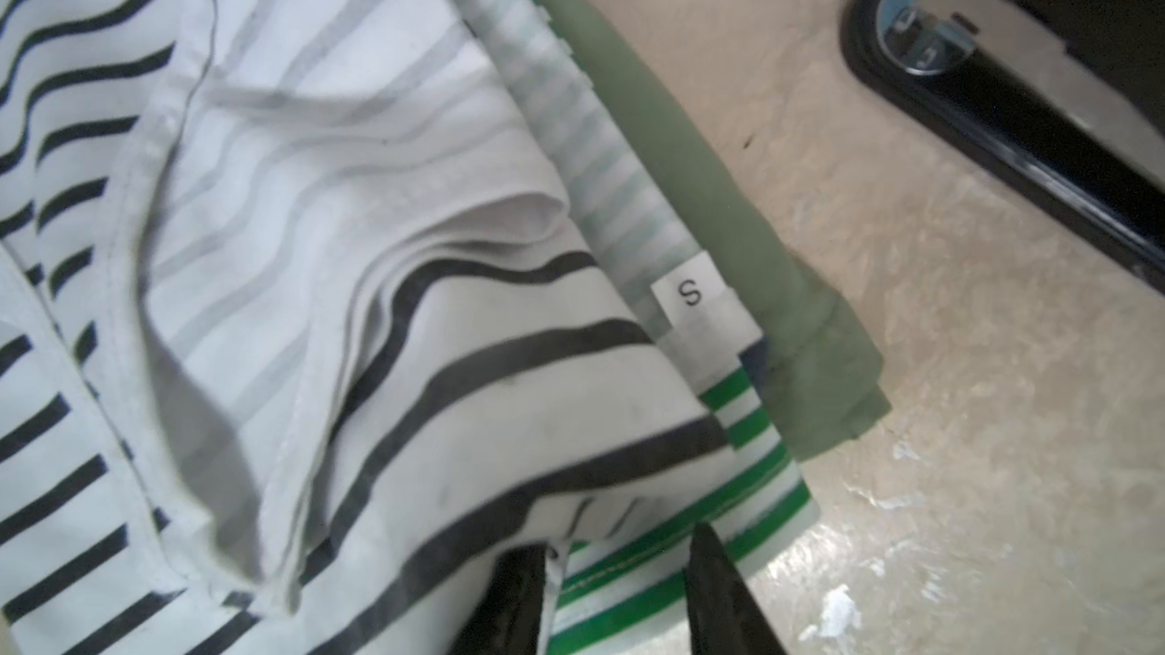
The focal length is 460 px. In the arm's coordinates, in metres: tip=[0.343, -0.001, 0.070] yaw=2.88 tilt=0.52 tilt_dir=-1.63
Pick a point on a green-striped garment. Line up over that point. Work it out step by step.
Green-striped garment: at (756, 419)
Going straight down, the gripper lands at: (625, 539)
Offset right in the image ≈ 0.029 m
Offset up in the image ≈ 0.025 m
Image right, in the arm's axes = (cos(yaw), sin(yaw)) = (cos(2.88), sin(2.88)) = (-0.966, 0.259)
Image up, in the arm's axes = (-sin(yaw), cos(yaw)) = (-0.259, -0.966)
Move = offset right × image right + offset up × image up = 0.029 × (-0.966, 0.259) + 0.025 × (-0.259, -0.966) = (-0.034, -0.017) m
New position = tip + move = (0.343, -0.001) + (-0.034, -0.017) = (0.309, -0.018) m
Distance to move = √((-0.034)² + (-0.017)²) = 0.038 m
Lined up before moving (within 0.02 m)? 0.038 ≥ 0.02, so no
